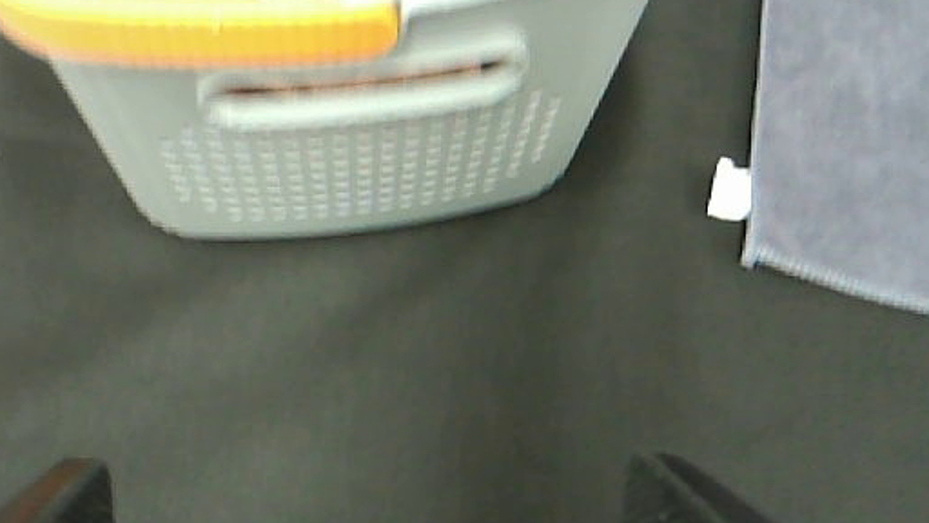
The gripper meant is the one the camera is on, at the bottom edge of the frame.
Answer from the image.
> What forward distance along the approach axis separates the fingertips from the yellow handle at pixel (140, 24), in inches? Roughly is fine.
approximately 8 in
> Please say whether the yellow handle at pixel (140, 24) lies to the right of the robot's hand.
no
